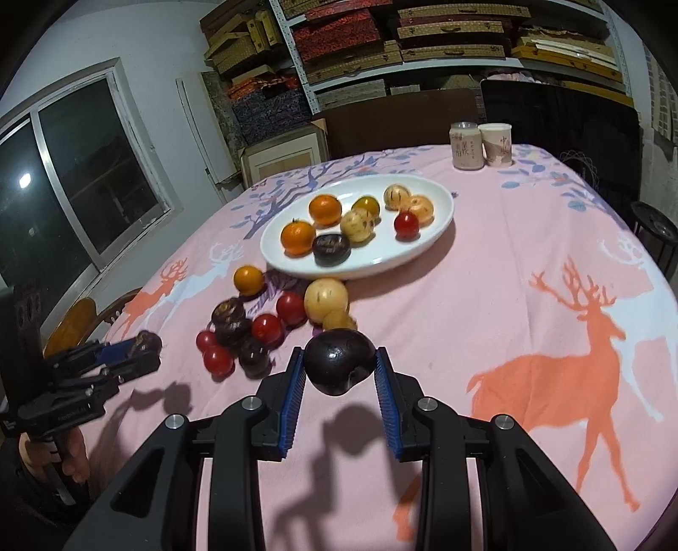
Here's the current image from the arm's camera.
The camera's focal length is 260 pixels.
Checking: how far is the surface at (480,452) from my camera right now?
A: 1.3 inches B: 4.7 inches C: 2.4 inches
C
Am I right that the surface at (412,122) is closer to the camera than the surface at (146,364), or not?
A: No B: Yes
A
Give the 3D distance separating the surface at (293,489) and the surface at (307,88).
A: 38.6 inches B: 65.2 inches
B
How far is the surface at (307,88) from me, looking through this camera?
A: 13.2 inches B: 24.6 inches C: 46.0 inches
C
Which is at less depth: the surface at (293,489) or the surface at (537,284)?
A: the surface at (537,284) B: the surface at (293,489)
B
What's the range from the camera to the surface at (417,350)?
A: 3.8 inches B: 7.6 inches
B
